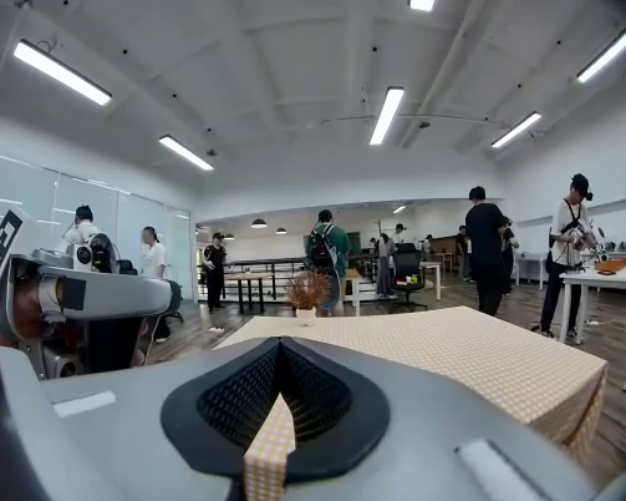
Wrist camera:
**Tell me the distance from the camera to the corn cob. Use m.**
Not in the image.

**Straight-line distance, the pot located at (306, 315) to the spot at pixel (415, 249) in m?**
3.00 m.

